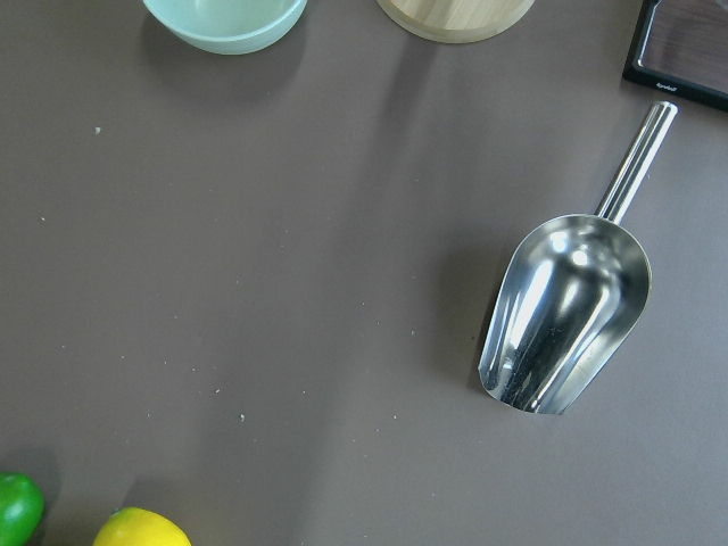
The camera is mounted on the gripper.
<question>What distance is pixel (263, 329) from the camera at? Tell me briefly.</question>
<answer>Depth: 40.1 cm.</answer>
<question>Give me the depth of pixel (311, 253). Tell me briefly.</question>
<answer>I'd say 41.0 cm.</answer>
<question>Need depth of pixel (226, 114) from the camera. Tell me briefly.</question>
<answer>That's 42.6 cm.</answer>
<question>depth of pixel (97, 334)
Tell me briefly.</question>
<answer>I'd estimate 40.1 cm.</answer>
